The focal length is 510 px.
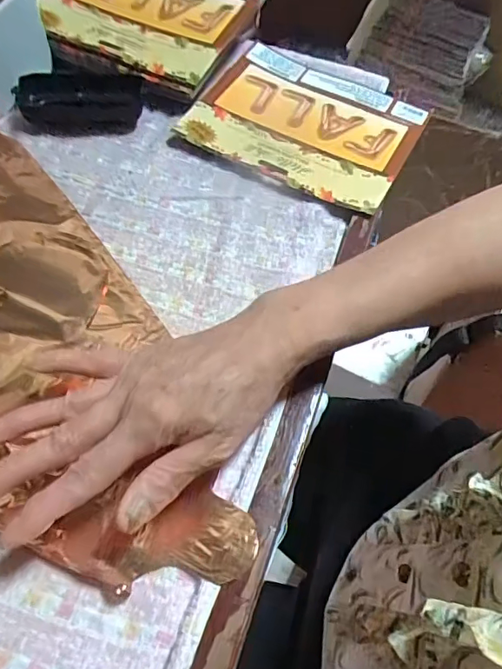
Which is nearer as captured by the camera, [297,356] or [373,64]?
[297,356]

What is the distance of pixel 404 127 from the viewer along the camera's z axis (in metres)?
0.475

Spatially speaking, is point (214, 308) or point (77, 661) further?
point (214, 308)

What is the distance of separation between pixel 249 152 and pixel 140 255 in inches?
5.47

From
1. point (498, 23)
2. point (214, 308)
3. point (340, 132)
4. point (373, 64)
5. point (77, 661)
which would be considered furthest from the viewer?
point (498, 23)

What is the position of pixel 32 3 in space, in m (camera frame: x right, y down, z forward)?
(-0.193, -0.293, 0.447)

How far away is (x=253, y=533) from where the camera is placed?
28.5 cm

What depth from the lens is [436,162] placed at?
837 millimetres

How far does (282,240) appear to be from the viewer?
408 millimetres

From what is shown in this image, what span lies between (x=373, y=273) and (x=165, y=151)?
24.2cm

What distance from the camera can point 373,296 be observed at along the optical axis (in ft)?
0.975

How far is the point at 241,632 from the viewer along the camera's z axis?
0.259m

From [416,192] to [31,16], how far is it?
2.153ft

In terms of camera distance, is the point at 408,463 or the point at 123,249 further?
the point at 408,463

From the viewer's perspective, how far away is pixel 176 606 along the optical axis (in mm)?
269

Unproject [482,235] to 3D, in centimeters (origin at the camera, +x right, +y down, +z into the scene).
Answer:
(14.1, -6.0, 30.8)

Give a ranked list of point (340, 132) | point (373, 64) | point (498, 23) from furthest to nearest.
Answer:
1. point (498, 23)
2. point (373, 64)
3. point (340, 132)

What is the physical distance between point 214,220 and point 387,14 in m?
0.837

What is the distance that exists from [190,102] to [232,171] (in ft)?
0.273

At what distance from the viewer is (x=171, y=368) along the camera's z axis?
11.15 inches

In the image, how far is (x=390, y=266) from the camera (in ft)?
1.002

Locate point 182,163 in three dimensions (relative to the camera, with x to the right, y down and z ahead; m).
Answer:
(-0.060, -0.149, 0.442)

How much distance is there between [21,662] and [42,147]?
0.385 m
